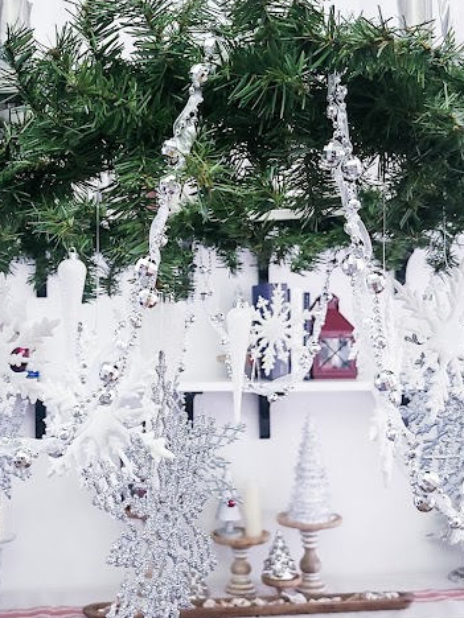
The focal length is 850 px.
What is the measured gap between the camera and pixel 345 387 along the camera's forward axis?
230 cm

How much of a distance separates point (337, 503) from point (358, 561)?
183mm

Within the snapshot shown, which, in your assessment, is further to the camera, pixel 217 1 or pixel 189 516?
pixel 189 516

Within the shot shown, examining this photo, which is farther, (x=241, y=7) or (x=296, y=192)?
(x=296, y=192)

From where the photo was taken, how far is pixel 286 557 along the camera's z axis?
2.31 metres

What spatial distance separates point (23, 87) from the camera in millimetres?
500

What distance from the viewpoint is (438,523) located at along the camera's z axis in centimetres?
255

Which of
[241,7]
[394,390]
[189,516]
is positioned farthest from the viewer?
[189,516]

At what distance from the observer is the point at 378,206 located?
68 centimetres

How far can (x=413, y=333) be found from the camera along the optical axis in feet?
2.56

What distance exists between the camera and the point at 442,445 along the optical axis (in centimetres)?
92

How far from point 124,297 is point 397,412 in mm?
270

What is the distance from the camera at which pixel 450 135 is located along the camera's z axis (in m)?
0.49

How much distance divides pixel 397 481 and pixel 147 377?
6.44 feet

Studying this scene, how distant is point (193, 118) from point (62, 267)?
0.22 metres

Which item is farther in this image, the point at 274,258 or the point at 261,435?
the point at 261,435

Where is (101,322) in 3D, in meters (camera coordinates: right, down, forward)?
(-0.35, 0.04, 2.23)

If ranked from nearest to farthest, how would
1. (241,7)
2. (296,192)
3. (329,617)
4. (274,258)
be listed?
(241,7)
(296,192)
(274,258)
(329,617)

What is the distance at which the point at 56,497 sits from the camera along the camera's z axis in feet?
7.82

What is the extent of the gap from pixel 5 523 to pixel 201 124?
2.01m

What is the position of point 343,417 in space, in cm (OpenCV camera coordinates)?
(33, 32, 254)

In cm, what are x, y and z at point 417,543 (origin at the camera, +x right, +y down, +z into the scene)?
(55, 70, 257)

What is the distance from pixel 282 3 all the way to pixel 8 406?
0.46 m
